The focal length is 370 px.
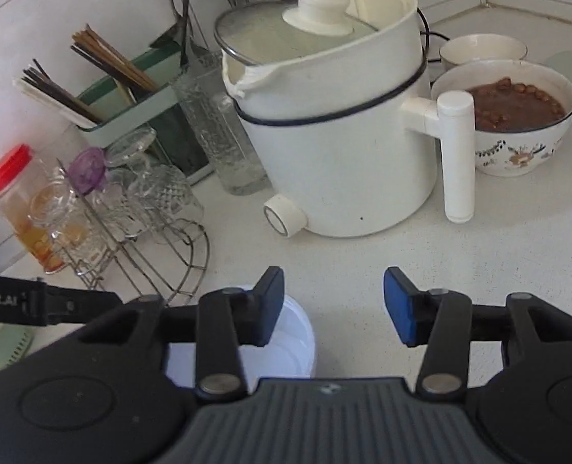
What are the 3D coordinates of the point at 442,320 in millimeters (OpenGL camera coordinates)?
(34, -21, -78)

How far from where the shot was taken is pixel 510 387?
51 millimetres

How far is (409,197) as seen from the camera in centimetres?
31.2

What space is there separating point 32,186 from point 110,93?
0.545 ft

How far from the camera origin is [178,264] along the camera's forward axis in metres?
0.393

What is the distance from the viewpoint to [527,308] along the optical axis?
0.076 metres

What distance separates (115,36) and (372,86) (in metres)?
0.400

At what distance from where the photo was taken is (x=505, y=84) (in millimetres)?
333

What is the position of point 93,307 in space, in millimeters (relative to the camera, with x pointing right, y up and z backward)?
(-108, -45, -189)

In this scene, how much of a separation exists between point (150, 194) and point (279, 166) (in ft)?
0.473

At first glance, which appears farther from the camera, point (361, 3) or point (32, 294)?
point (361, 3)

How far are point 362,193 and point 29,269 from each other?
0.538 meters

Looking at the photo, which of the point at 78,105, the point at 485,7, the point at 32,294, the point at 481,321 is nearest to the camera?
the point at 481,321

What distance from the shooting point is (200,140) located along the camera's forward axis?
0.403 metres

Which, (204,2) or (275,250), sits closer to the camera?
(275,250)

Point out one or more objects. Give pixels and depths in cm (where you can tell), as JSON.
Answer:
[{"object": "small white bowl", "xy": [482, 50]}, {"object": "white electric cooker", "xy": [331, 136], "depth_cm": 25.4}]

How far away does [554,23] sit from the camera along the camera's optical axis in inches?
20.08

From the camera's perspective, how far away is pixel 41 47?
394mm
